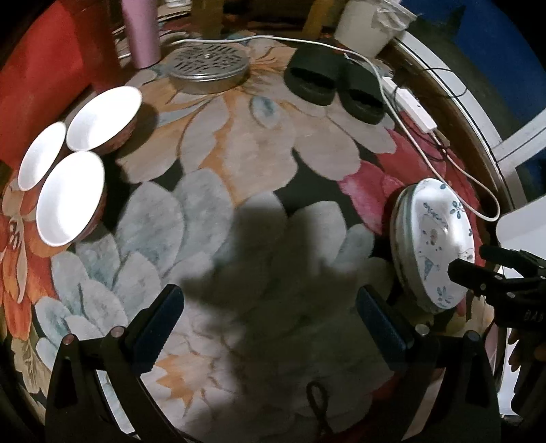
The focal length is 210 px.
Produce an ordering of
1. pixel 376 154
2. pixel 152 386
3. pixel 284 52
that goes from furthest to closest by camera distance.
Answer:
pixel 284 52
pixel 376 154
pixel 152 386

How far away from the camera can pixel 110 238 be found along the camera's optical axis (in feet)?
0.599

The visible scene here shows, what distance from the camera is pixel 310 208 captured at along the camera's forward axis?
0.802 feet

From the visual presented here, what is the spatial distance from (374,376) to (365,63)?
2.358ft

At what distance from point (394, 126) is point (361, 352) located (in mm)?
416

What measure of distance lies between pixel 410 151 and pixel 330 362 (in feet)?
1.289

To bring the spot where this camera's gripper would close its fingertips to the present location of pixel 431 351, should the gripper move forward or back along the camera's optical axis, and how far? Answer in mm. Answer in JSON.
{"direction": "back", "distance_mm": 80}

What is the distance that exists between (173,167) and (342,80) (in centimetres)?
32.6

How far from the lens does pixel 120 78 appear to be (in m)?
0.228

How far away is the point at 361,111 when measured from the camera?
0.301m

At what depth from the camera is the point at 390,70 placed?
0.472 m

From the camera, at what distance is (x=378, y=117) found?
313 mm

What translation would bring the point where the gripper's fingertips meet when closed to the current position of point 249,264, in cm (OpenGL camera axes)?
(-2.2, -0.3, -8.1)

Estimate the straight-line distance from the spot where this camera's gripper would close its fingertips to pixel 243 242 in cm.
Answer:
9.3

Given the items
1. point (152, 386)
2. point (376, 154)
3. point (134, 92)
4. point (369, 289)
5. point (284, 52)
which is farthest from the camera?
point (284, 52)

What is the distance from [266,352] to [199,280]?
0.100 meters

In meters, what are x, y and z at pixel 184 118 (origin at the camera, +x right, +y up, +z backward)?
(-0.120, 0.151, -0.244)

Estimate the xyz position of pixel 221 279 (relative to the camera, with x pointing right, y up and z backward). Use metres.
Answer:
(-0.050, -0.052, -0.201)

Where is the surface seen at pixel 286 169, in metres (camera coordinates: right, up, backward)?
(0.017, 0.072, -0.252)

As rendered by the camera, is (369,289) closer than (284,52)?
Yes

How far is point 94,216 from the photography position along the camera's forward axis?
146 mm

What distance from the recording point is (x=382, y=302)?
0.089 metres

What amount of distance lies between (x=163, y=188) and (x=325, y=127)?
24.4 centimetres

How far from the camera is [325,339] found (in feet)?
0.670

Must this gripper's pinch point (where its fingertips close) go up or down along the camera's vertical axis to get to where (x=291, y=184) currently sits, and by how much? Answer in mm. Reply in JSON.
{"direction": "up", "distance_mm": 87}

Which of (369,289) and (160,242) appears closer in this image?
(369,289)

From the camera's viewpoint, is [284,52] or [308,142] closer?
[308,142]
